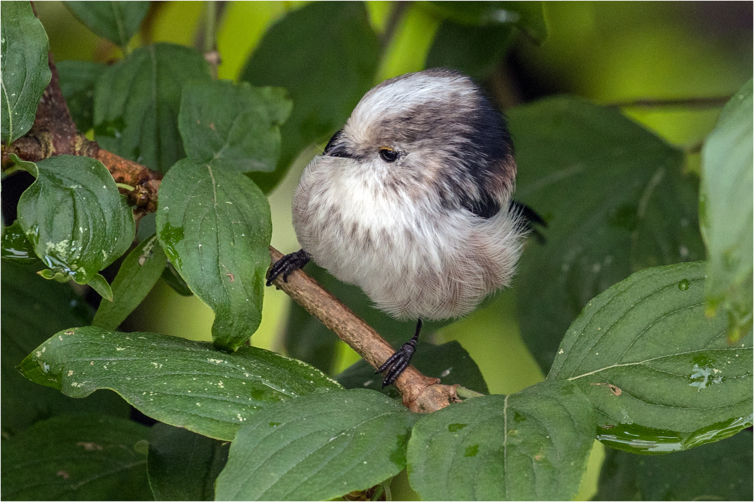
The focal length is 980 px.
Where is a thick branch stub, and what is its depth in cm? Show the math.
Position in the image: (363, 340)
Edge pixels: (270, 254), (443, 407)
Size in the image = sqrt((443 - 270)**2 + (407 - 254)**2) = 231 px
Physical size ~ 4.7 cm
Depth = focal length * physical size / size in the image = 980 * 4.7 / 231 = 19.9 cm
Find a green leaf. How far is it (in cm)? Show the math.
Position in the image: (171, 377)
Edge pixels: (24, 359), (339, 386)
Size in the image = sqrt((339 - 24)**2 + (386 - 359)**2) = 316 px
Physical size ~ 5.6 cm
Depth = focal length * physical size / size in the image = 980 * 5.6 / 316 = 17.4 cm
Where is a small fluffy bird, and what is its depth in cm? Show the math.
Position in the image: (412, 201)
Edge pixels: (383, 385), (444, 71)
Size in the image = sqrt((444 - 383)**2 + (385 - 71)**2) = 320 px
Physical size ~ 7.5 cm
Depth = focal length * physical size / size in the image = 980 * 7.5 / 320 = 23.0 cm
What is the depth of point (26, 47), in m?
0.18
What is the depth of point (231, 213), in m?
0.19
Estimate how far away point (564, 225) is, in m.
0.27
